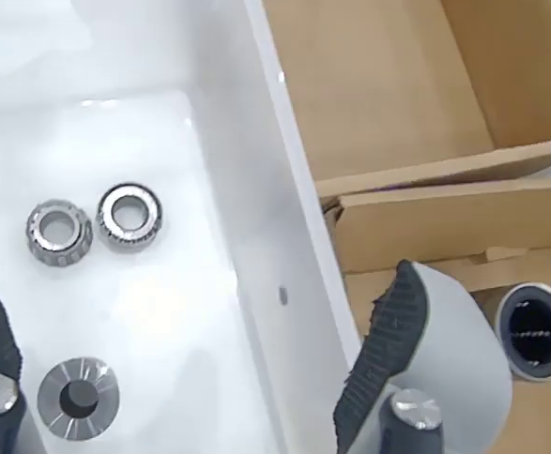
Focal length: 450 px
Input: Depth to point x=10, y=283, please.
(A) 0.83 metres
(B) 1.57 metres
(C) 0.23 metres
(D) 0.44 metres
Output: (C) 0.23 metres
Input: Estimate the distance from the camera to point x=532, y=313.
(A) 0.16 metres
(B) 0.40 metres
(C) 0.25 metres
(D) 0.63 metres
Output: (C) 0.25 metres
Input: Using depth, how far is point x=167, y=396 from point x=320, y=138?
(A) 0.05 metres
(B) 0.10 metres
(C) 0.19 metres
Output: (C) 0.19 metres
Input: Is the distance from the camera to point x=320, y=138 greater than the distance to point x=86, y=239?
(A) Yes
(B) No
Output: (A) Yes
Input: what is distance of point x=525, y=204 to the camera
(A) 1.21 metres
(B) 0.58 metres
(C) 0.14 metres
(D) 0.28 metres
Output: (D) 0.28 metres
Input: Point x=164, y=213 — depth?
(A) 0.15 metres
(B) 0.49 metres
(C) 0.08 metres
(D) 0.27 metres
Output: (D) 0.27 metres
Input: Checking: how far is point x=167, y=396 from my camera right now?
(A) 0.38 metres
(B) 0.59 metres
(C) 0.24 metres
(D) 0.16 metres
Output: (C) 0.24 metres
